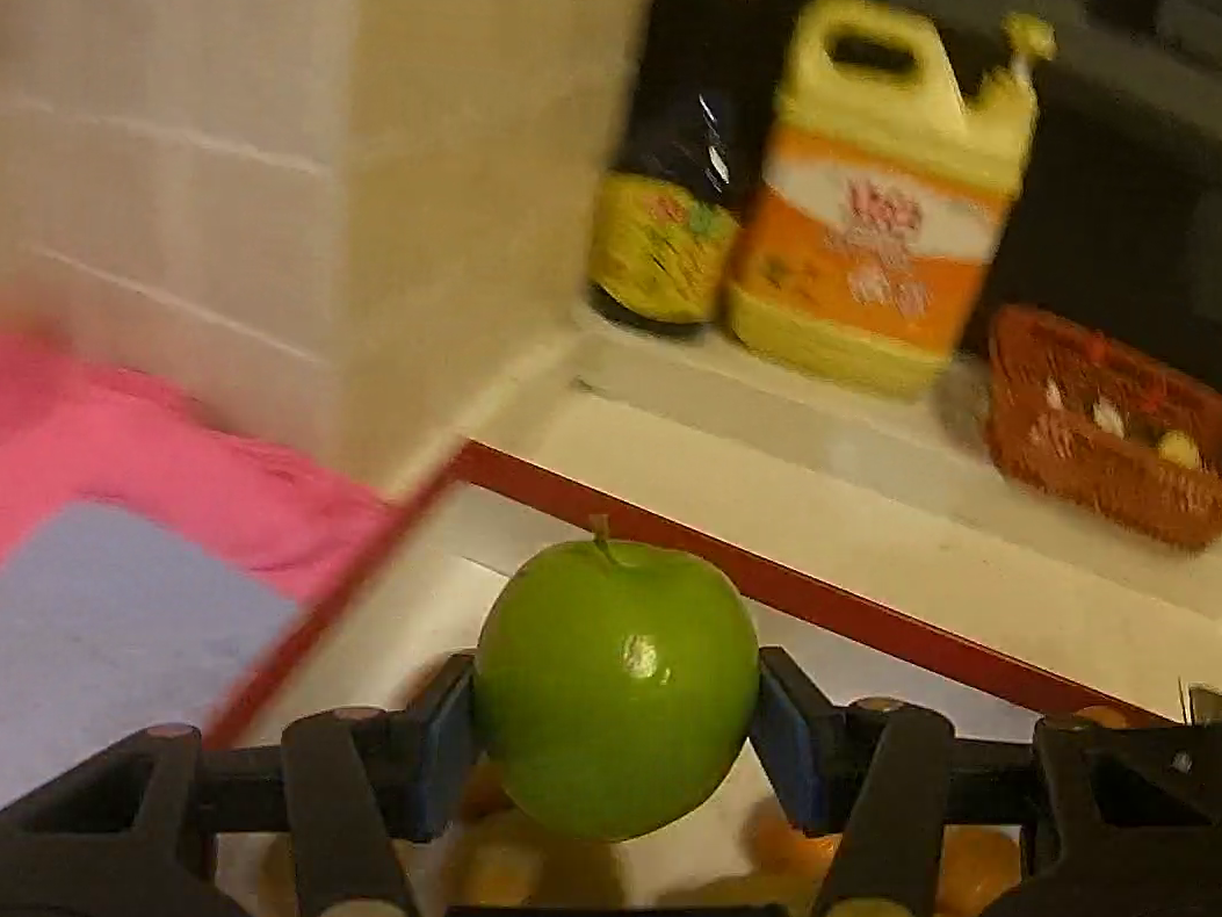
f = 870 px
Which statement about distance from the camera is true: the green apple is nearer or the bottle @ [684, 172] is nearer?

the green apple is nearer

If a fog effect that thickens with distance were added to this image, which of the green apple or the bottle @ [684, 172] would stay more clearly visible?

the green apple

